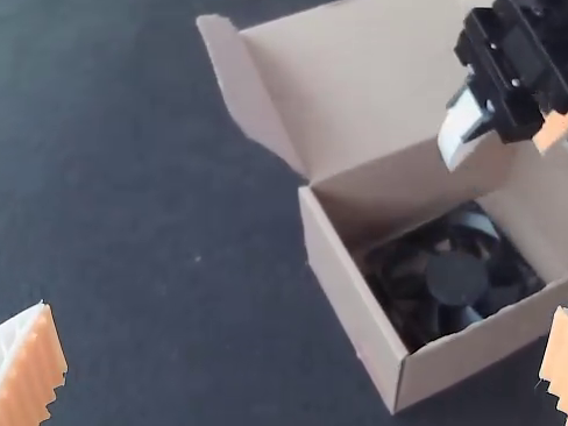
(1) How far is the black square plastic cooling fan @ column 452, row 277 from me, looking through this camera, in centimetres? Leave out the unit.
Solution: 38.7
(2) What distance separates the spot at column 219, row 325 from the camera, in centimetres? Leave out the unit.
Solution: 43.0
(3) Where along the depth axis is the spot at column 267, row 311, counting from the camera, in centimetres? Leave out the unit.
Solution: 43.3
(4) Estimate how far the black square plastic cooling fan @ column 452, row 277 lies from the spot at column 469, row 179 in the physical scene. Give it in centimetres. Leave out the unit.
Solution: 9.1
